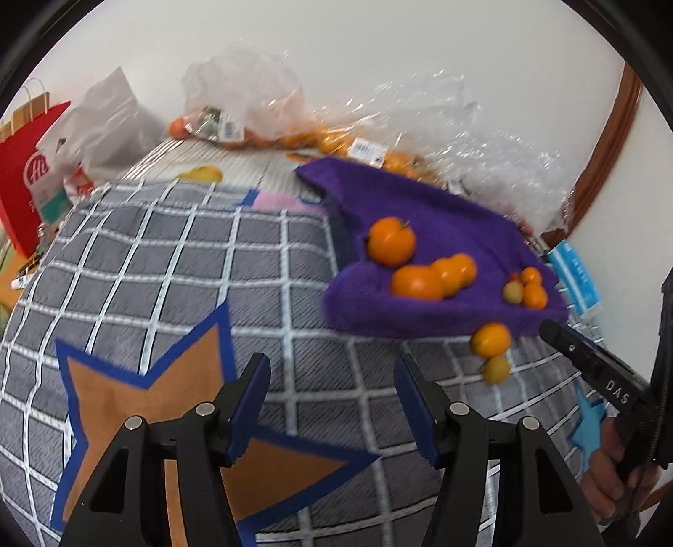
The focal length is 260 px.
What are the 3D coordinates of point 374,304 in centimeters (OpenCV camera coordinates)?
(2.5, 0.7, 15.0)

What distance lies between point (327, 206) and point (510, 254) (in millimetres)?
299

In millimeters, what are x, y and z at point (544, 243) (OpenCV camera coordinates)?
(574, -132, 517)

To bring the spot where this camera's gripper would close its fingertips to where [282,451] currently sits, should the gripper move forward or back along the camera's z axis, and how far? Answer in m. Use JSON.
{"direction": "back", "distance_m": 0.020}

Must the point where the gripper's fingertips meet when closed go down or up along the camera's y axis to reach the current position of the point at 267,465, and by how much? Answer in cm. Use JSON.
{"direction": "down", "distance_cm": 4.9}

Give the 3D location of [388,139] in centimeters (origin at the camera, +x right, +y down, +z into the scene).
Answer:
(9.0, -24.7, 35.7)

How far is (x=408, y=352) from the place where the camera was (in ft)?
0.57

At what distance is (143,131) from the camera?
1.000 ft

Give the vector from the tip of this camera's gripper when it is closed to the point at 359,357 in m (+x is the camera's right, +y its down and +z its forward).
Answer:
(0.018, 0.006, 0.030)

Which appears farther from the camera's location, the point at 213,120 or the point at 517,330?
the point at 213,120

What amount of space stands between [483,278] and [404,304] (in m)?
0.17

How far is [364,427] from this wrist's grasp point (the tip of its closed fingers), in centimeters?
4.5

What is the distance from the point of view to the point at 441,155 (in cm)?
36.9

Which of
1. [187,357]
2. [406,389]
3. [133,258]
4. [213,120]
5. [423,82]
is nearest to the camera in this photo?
[406,389]

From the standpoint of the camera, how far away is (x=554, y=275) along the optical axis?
272 millimetres

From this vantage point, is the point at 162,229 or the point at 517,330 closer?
the point at 162,229

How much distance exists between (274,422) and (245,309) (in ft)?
0.24

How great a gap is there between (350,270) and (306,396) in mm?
78

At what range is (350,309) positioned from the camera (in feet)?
0.51

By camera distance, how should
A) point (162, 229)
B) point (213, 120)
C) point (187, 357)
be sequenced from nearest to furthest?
point (187, 357) < point (162, 229) < point (213, 120)

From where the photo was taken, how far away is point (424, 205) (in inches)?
12.70

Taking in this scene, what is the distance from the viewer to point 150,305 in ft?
0.45

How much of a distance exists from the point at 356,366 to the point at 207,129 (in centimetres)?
33.8

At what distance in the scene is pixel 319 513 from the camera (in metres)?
0.09

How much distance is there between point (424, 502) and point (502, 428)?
0.08m

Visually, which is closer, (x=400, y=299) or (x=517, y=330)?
(x=400, y=299)

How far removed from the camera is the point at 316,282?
0.19 metres
